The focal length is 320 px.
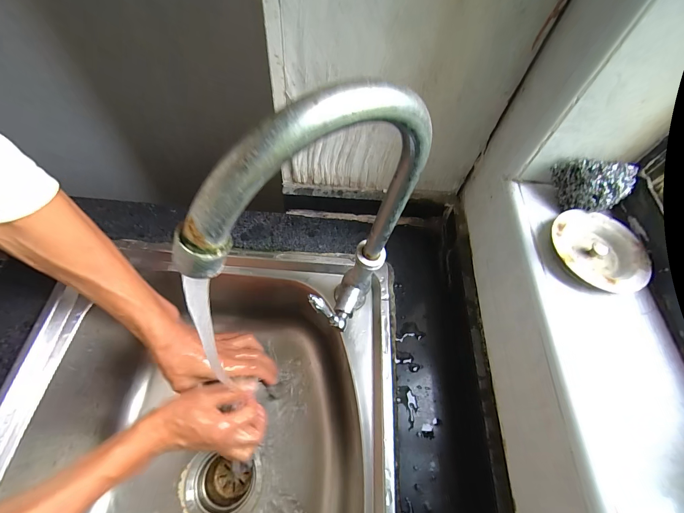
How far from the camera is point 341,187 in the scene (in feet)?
1.49

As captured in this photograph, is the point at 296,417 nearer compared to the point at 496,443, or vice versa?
the point at 496,443

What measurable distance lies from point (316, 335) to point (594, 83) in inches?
18.31

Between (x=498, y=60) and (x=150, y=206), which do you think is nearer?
(x=498, y=60)

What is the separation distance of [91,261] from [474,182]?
0.45 m

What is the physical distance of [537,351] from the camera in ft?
0.89

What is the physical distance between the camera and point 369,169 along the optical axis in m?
0.43

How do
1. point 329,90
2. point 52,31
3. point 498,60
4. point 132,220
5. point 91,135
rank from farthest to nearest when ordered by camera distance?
point 91,135 → point 52,31 → point 132,220 → point 498,60 → point 329,90

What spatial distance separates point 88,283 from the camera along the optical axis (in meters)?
0.34

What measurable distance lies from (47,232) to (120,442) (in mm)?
228

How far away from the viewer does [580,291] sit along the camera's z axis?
0.897 ft

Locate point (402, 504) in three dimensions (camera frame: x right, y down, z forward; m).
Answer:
(0.059, 0.245, 0.317)

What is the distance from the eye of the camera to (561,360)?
0.25 meters

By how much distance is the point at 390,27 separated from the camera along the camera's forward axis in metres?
0.28

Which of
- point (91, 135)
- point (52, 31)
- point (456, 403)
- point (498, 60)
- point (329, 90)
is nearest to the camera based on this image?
point (329, 90)

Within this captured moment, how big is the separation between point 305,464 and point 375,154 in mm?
461

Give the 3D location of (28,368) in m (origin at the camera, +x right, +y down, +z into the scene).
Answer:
(-0.347, 0.124, 0.355)

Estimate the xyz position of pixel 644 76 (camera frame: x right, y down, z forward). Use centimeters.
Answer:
(22.3, -13.3, 23.6)

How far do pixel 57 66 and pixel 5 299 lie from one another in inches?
16.63

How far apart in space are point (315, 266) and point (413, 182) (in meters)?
0.24

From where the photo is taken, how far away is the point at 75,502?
0.970 feet

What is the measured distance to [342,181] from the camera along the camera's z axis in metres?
0.44
